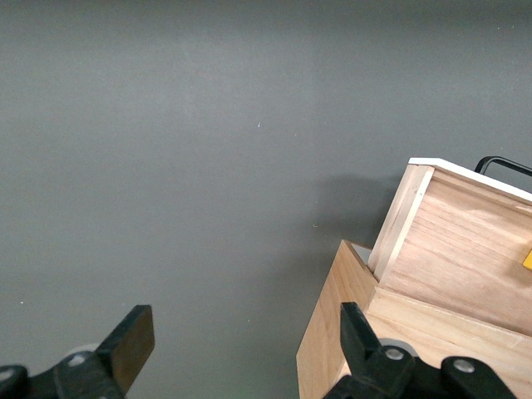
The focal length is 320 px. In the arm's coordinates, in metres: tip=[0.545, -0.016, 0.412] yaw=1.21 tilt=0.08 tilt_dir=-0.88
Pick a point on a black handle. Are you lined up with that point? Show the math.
Black handle: pixel (485, 162)
Going straight down, the gripper lands at: (272, 199)
Offset right in the picture ≈ 0.276 m
Offset up in the picture ≈ 0.069 m
Picture right, in the arm's axes = (cos(yaw), sin(yaw)) = (cos(1.21), sin(1.21)) = (0.353, 0.936)
Picture up, in the arm's axes = (-sin(yaw), cos(yaw)) = (-0.936, 0.353)
Move = offset right × picture right + offset up × picture up = 0.276 × (0.353, 0.936) + 0.069 × (-0.936, 0.353) = (0.033, 0.283) m
New position = tip + move = (0.545, -0.016) + (0.033, 0.283) = (0.578, 0.267) m
Distance to move = √(0.033² + 0.283²) = 0.285 m
Lined up (within 0.02 m)? 0.285 ≥ 0.02, so no
